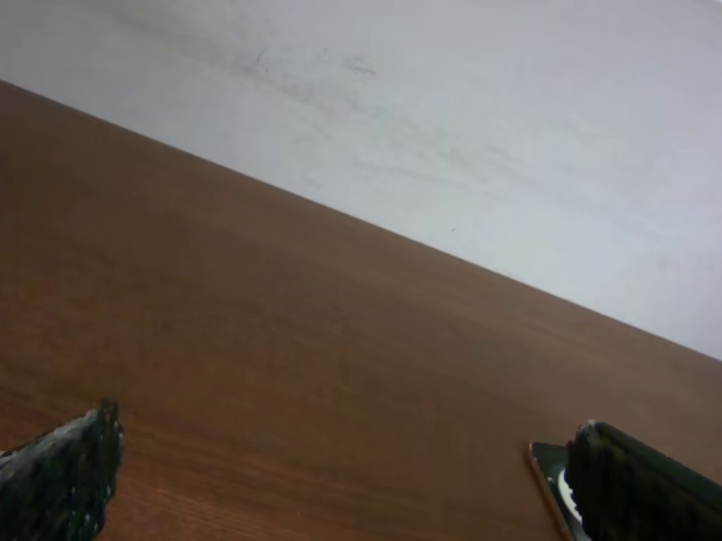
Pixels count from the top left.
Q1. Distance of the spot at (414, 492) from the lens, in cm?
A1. 30.8 cm

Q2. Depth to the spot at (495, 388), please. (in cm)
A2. 43.5 cm

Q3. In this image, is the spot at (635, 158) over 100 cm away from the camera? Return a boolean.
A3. false

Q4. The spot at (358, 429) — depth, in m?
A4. 0.334 m

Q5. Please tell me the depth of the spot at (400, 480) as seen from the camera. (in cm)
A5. 31.2 cm

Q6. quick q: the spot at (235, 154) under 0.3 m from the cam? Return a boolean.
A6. false

